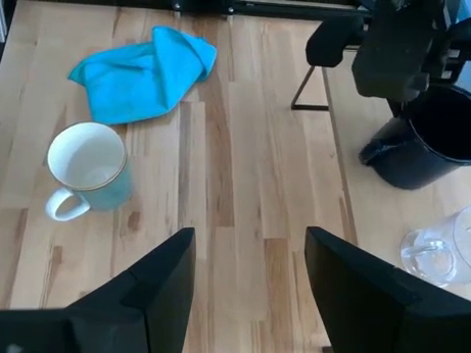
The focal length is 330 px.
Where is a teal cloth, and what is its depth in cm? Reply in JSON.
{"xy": [138, 77], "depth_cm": 58.3}
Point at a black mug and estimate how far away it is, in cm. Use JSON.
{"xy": [437, 138], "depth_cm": 39.6}
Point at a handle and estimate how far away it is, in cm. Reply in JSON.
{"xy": [63, 193], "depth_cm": 40.7}
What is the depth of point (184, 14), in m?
0.685
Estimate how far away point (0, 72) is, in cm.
57.8
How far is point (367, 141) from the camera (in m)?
0.431
